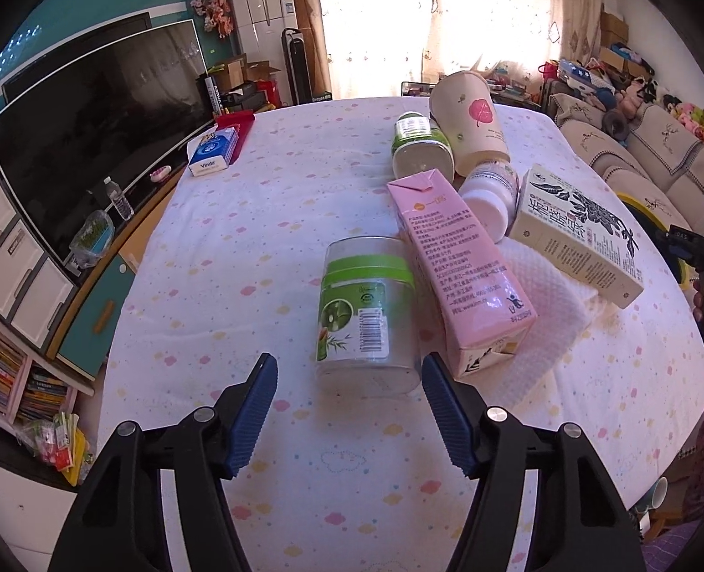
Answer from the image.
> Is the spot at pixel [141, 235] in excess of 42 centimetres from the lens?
yes
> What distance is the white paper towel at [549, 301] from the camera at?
~12.1 centimetres
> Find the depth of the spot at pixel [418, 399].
~13.8 centimetres
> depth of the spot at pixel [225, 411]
~7.5 centimetres
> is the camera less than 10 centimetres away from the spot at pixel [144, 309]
no
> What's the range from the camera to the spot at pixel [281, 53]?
~164.0 centimetres
